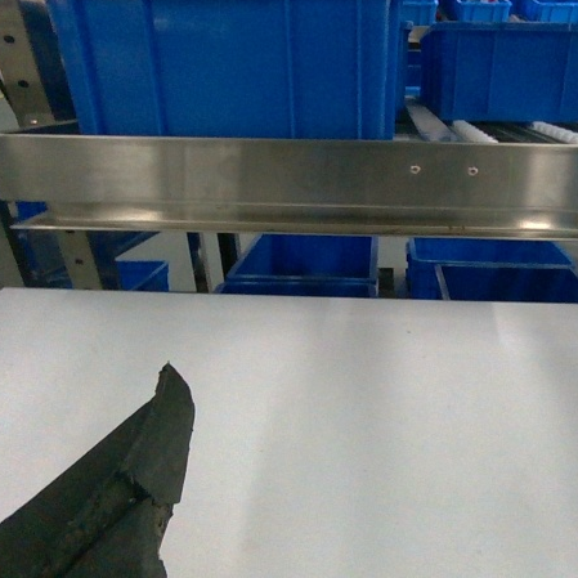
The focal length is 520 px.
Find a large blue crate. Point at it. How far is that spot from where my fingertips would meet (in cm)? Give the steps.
Where the fingertips would meet: pixel (409, 400), depth ≈ 10.0 cm
Large blue crate: pixel (258, 50), depth ≈ 49.8 cm
Forward = object depth - fingertip depth = 49.8 - 10.0 = 39.8 cm
Right of the fingertips ≈ -11.0 cm
Down from the fingertips ≈ -24.5 cm
Straight-line distance = √(forward² + right² + down²) = √(39.8² + (-11.0)² + (-24.5)²) = 48.0 cm
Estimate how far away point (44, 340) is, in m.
0.549
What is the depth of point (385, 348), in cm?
53.7
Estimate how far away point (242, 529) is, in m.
0.361
